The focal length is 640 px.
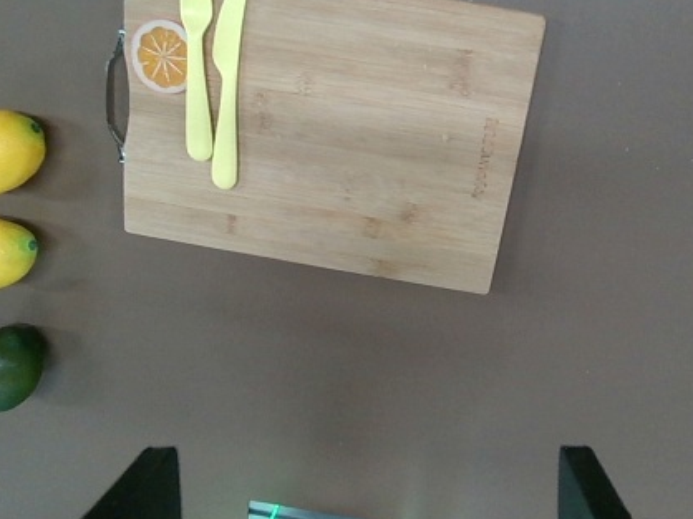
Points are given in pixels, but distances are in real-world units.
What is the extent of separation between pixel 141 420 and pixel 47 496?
0.164m

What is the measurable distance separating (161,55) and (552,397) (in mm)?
459

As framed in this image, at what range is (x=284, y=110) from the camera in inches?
20.66

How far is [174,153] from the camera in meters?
0.555

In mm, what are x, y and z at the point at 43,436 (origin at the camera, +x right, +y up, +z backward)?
(-315, -184, -718)

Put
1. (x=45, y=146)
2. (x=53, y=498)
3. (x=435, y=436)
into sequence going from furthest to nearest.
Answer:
1. (x=53, y=498)
2. (x=435, y=436)
3. (x=45, y=146)

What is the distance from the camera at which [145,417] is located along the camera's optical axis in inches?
27.03

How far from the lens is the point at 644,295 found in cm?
54.6

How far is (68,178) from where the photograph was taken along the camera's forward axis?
59.4cm

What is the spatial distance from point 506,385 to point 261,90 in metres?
0.348

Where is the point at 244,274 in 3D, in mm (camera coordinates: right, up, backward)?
(-92, -13, -603)

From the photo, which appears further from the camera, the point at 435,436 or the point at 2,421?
the point at 2,421

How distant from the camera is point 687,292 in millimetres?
539

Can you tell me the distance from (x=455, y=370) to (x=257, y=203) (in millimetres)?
240

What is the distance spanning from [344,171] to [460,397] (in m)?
0.247

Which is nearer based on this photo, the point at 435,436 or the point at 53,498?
the point at 435,436

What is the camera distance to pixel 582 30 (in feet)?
1.547

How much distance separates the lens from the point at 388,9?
0.481 meters

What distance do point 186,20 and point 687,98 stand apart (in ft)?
1.310

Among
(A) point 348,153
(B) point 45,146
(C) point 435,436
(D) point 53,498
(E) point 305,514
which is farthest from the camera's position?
(D) point 53,498

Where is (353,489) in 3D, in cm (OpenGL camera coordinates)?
(0.9, -23.7, -68.1)

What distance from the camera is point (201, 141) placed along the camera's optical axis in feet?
1.777

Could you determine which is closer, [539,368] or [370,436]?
[539,368]
